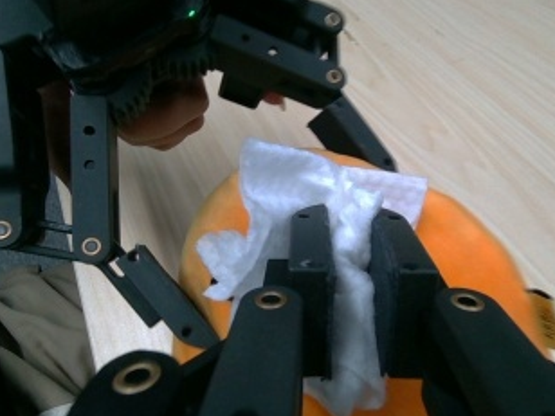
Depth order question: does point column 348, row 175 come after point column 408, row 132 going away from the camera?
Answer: no
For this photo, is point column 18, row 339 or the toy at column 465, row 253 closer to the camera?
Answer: The toy at column 465, row 253 is closer.
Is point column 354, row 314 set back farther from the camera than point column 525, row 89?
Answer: no
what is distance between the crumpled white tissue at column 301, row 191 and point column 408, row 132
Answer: Straight line: 0.200 metres.
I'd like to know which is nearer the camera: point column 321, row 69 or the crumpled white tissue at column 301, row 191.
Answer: The closer one is the crumpled white tissue at column 301, row 191.
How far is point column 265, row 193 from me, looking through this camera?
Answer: Its depth is about 0.106 metres.
